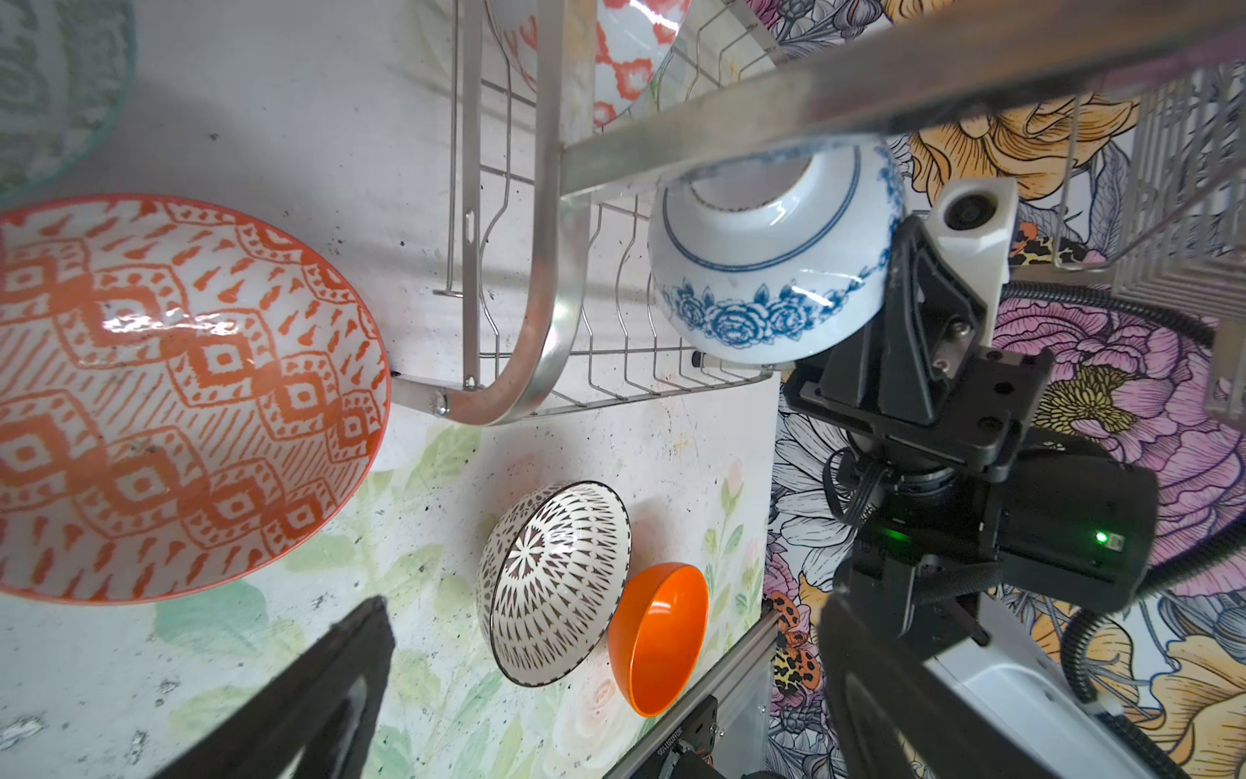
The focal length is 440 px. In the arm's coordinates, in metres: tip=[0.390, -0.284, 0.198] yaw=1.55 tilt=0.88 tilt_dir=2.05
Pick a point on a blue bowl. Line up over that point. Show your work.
Blue bowl: at (755, 270)
Where the gripper would land: (332, 460)
Gap right in the image ≈ 0.099 m
Gap up in the image ≈ 0.081 m
Image right, in the arm's axes = (cos(yaw), sin(yaw)) = (cos(1.55), sin(1.55)) = (0.021, 1.000)
Image up, in the arm's axes = (-sin(yaw), cos(yaw)) = (-1.000, 0.021)
Move = gap right × image right + gap up × image up = 0.099 × (0.021, 1.000) + 0.081 × (-1.000, 0.021) = (-0.079, 0.101) m
Target = tip + move = (0.390, -0.284) + (-0.079, 0.101) = (0.311, -0.183) m
Length of the move = √((-0.079)² + 0.101²) = 0.128 m
Already lined up (within 0.02 m)? 0.128 ≥ 0.02, so no
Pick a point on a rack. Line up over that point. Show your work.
Rack: at (539, 222)
Where the gripper would land: (332, 460)
Gap right in the image ≈ 0.010 m
Gap up in the image ≈ 0.086 m
Image right, in the arm's axes = (cos(yaw), sin(yaw)) = (cos(1.55), sin(1.55)) = (0.021, 1.000)
Image up, in the arm's axes = (-sin(yaw), cos(yaw)) = (-1.000, 0.021)
Move = gap right × image right + gap up × image up = 0.010 × (0.021, 1.000) + 0.086 × (-1.000, 0.021) = (-0.086, 0.012) m
Target = tip + move = (0.390, -0.284) + (-0.086, 0.012) = (0.304, -0.272) m
Length of the move = √((-0.086)² + 0.012²) = 0.087 m
Already lined up (within 0.02 m)? 0.087 ≥ 0.02, so no
